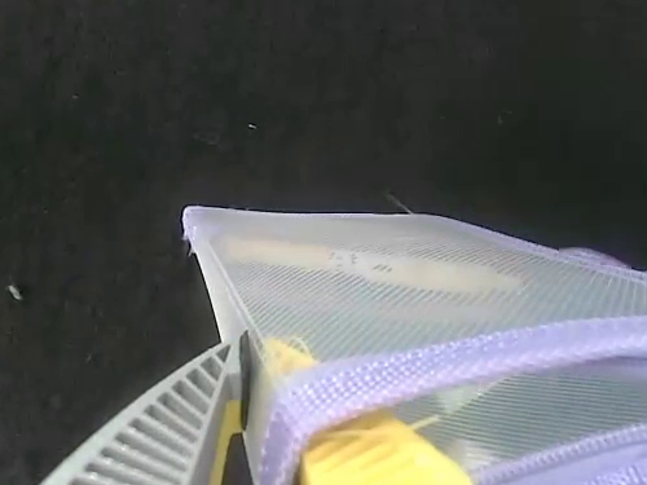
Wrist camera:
1. Roughly how much farther back than the spot at pixel (317, 457) is the spot at pixel (560, 105)? Round it. Reply in plain English.
About 9 inches.
2. Roughly how much farther back than the spot at pixel (584, 481) is the spot at pixel (641, 42)? Round it. Reply in plain English.
About 8 inches.
3. Camera distance of the spot at pixel (155, 362)? Round it. Reply in plain English.
Close to 12 inches.
4. So how far away from us is the spot at pixel (545, 44) in this picture? Round it. Reply in plain English.
Somewhere near 13 inches.
5. How far is the spot at pixel (505, 66) from where the picture was taken? Round it. Reply in plain English.
The camera is 13 inches from the spot at pixel (505, 66).
6. Straight-line distance, the spot at pixel (155, 362) to the spot at pixel (641, 42)? Round it. Reply in plain English.
It's about 13 inches.
